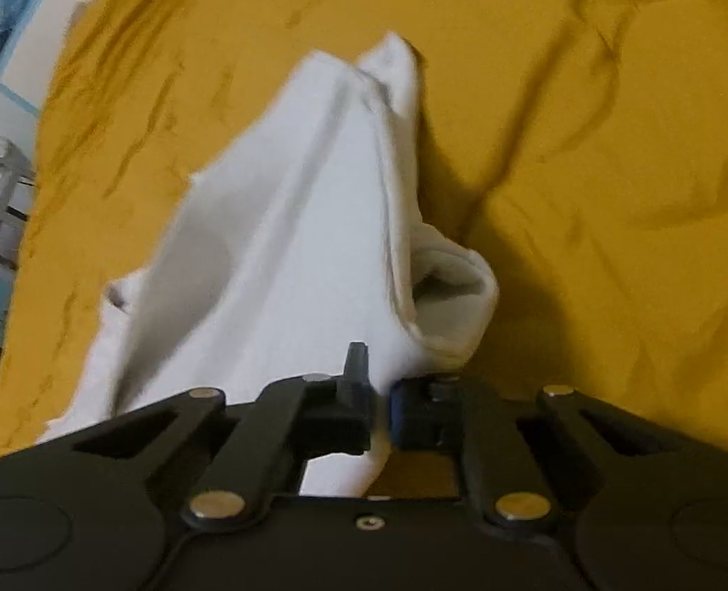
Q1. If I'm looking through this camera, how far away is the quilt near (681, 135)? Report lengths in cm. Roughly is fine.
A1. about 15 cm

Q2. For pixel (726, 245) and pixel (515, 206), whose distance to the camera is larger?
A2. pixel (515, 206)

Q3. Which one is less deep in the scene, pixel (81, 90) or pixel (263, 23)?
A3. pixel (263, 23)

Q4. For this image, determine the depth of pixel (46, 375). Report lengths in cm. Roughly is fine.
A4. about 66 cm

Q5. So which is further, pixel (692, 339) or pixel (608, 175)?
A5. pixel (608, 175)

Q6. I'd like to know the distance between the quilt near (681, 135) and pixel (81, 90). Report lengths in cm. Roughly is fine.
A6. about 139 cm

